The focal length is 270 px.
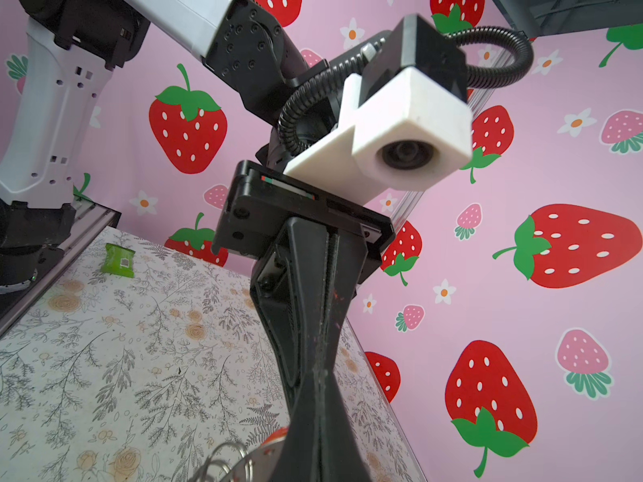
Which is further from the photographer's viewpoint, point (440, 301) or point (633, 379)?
point (440, 301)

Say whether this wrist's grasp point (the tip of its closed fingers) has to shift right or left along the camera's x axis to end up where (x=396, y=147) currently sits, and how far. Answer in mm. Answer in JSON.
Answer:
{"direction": "right", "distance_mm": 28}

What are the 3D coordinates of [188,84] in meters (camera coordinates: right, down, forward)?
(-0.309, -0.341, 0.619)

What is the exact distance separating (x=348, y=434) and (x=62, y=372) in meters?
0.458

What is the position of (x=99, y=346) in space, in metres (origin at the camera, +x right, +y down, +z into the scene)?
(-0.330, 0.146, 0.402)

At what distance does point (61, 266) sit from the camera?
47.2 centimetres

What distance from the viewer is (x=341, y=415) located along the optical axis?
0.074m

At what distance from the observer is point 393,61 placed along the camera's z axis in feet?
0.286

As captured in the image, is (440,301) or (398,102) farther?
(440,301)

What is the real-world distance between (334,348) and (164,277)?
593mm

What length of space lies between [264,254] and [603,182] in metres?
0.680

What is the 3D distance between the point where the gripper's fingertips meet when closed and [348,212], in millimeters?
91

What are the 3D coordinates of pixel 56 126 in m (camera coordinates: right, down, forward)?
(-0.306, -0.124, 0.307)

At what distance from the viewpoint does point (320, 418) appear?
0.072 m

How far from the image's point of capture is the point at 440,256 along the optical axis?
750 mm

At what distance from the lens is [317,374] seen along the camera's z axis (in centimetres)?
9.1

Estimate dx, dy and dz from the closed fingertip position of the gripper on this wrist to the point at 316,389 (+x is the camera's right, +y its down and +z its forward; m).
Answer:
(0.000, -0.006, -0.012)

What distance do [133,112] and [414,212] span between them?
808 millimetres

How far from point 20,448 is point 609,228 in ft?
2.871

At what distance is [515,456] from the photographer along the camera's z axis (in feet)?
1.570

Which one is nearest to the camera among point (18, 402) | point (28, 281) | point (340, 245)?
point (340, 245)

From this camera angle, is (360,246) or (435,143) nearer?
(435,143)

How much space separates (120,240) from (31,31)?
43.2 centimetres

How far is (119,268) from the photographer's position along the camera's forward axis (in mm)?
526

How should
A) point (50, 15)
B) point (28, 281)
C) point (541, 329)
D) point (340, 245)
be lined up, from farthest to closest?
1. point (541, 329)
2. point (28, 281)
3. point (50, 15)
4. point (340, 245)

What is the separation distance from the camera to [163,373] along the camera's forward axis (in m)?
0.423

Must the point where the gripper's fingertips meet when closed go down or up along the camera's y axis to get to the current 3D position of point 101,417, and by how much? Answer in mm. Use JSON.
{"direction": "down", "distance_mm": 156}
